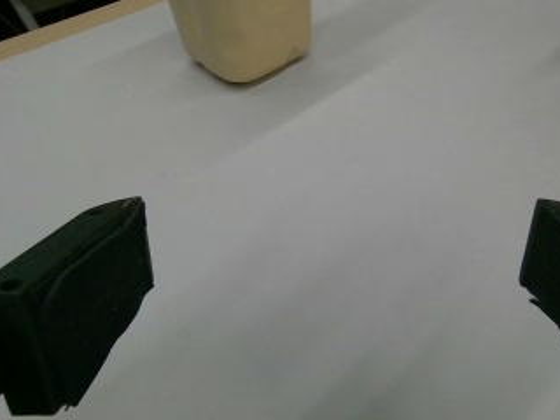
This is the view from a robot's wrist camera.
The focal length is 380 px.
i need the depth for the spot at 240,35
Roughly is fine. Answer: The camera is 0.25 m from the spot at 240,35.
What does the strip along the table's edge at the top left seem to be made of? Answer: It seems to be made of light-coloured wood.
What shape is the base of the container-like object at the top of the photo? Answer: Roughly square with rounded corners
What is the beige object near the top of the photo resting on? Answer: It is resting on a white tabletop.
